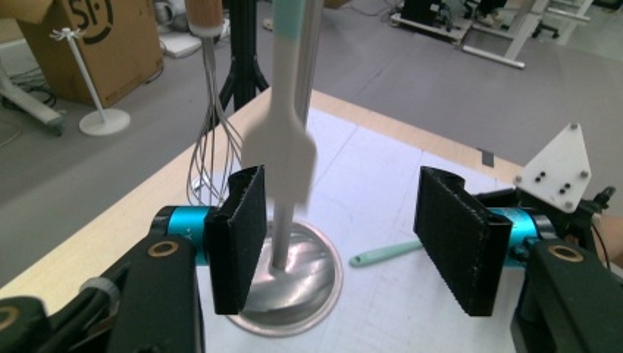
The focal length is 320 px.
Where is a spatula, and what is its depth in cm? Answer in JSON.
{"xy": [278, 144], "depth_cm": 22.4}
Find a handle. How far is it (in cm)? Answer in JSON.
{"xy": [209, 25], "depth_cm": 14.7}
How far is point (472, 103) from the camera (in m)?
2.06
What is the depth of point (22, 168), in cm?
123.3
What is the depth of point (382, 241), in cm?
41.5
